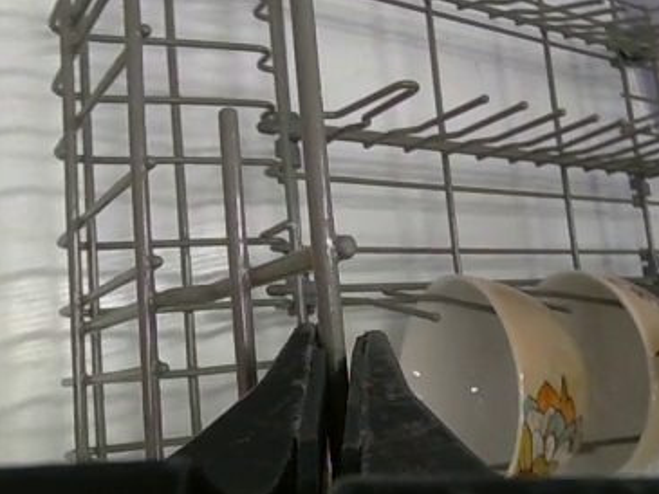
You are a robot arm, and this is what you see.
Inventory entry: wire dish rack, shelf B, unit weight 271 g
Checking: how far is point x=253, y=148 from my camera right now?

38.3 centimeters

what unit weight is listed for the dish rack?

271 g

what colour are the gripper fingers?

black

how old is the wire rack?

can't tell from the photo

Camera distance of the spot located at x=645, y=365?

34.1 centimeters

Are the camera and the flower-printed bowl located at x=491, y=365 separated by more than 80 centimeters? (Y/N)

N

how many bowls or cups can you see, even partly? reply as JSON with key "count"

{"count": 2}

